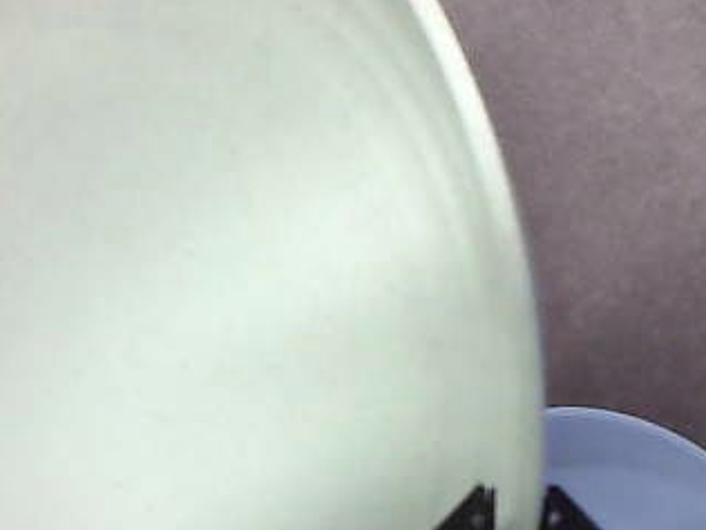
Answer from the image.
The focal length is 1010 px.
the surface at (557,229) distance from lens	37.3 centimeters
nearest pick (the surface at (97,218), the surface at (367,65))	The surface at (367,65)
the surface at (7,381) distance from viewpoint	18.8 centimeters
